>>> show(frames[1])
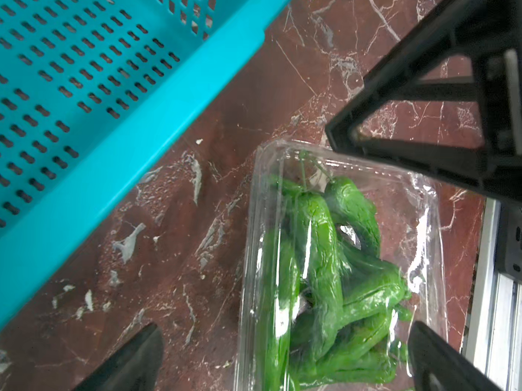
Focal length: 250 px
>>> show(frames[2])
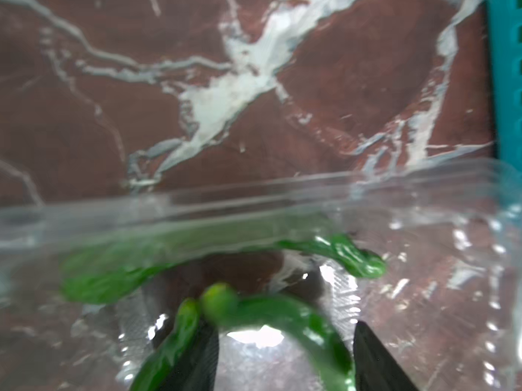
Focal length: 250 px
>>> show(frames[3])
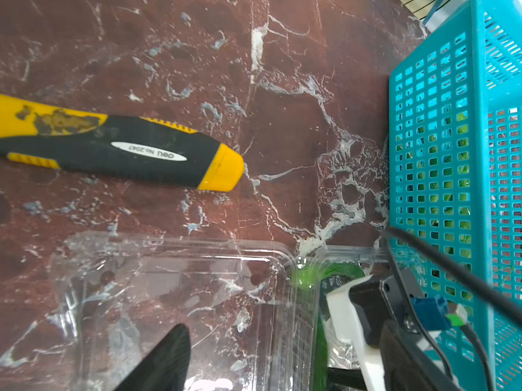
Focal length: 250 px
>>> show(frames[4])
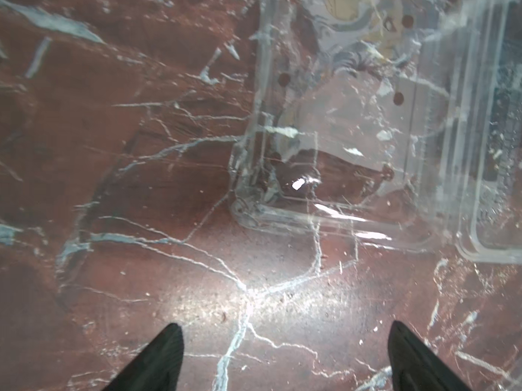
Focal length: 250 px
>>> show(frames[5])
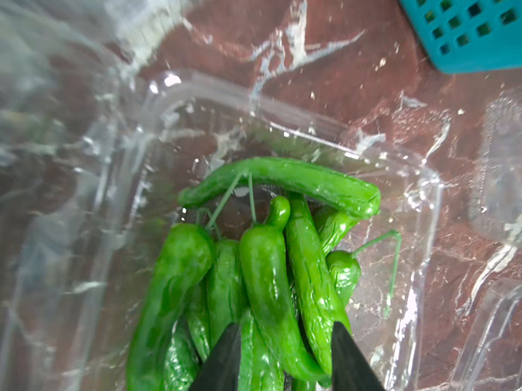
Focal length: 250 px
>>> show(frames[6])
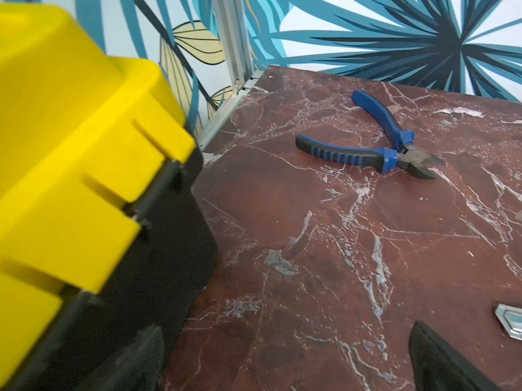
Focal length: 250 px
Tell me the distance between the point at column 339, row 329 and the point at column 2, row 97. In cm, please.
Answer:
approx 21 cm
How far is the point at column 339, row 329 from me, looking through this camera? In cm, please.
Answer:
Depth: 18 cm.
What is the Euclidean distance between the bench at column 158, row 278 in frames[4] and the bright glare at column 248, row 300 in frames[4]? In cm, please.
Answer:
Estimated: 6 cm.
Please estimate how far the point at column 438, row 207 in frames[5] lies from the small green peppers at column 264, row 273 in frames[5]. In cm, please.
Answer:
Approximately 15 cm.
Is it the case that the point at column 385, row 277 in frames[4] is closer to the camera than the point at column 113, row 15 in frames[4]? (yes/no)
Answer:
No
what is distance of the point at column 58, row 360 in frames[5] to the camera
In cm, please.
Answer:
Maybe 14 cm.
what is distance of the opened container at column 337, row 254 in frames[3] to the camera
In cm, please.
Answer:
Approximately 24 cm.
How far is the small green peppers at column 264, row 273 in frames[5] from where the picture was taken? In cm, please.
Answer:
11 cm from the camera.
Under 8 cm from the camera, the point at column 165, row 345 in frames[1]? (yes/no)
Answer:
No
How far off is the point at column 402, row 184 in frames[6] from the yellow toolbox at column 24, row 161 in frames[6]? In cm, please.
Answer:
It's about 27 cm.
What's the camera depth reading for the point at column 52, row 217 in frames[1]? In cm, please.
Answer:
It's roughly 8 cm from the lens.
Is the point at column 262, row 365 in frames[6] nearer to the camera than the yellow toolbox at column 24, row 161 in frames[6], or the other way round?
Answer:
The yellow toolbox at column 24, row 161 in frames[6].
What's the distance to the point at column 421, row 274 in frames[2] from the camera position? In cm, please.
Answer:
About 12 cm from the camera.
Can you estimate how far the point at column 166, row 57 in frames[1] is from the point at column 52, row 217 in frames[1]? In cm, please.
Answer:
It comes to 16 cm.
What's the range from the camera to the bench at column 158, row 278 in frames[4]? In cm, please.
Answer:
Depth: 16 cm.
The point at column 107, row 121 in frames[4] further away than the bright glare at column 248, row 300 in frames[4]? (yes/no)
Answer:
No
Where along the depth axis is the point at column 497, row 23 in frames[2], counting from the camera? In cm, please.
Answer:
It's roughly 9 cm from the lens.
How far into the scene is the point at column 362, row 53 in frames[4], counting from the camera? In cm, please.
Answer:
That's 17 cm.
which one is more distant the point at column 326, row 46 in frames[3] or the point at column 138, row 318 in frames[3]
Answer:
I think the point at column 326, row 46 in frames[3].
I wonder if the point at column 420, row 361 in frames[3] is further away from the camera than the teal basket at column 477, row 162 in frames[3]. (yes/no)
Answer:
No
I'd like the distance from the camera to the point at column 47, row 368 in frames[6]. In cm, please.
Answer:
About 8 cm from the camera.
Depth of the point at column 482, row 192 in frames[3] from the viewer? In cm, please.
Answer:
Approximately 18 cm.
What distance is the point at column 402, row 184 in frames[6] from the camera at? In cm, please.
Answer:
Around 25 cm.
